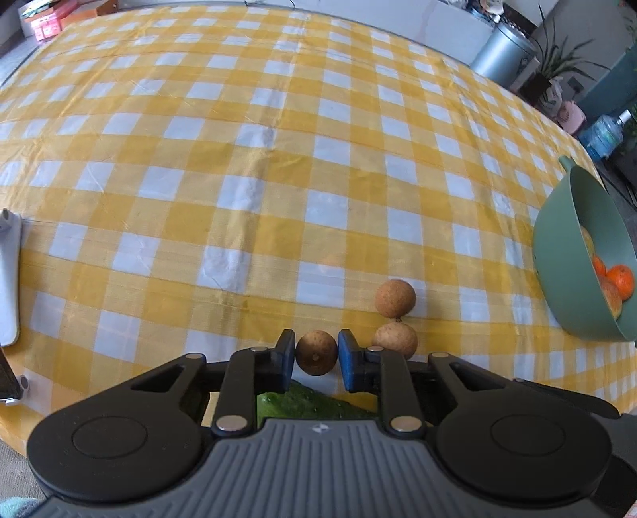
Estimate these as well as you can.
Suppose the image is mirrored across its horizontal midline. Is the yellow checked cloth located at column 215, row 179 then right or left of centre?
[A] left [B] right
Answer:
[A] left
Which image half, left or right, should the arm drop a lid in so it shares a side with the part of the green bowl located at column 571, row 288?
[A] left [B] right
Answer:
[B] right
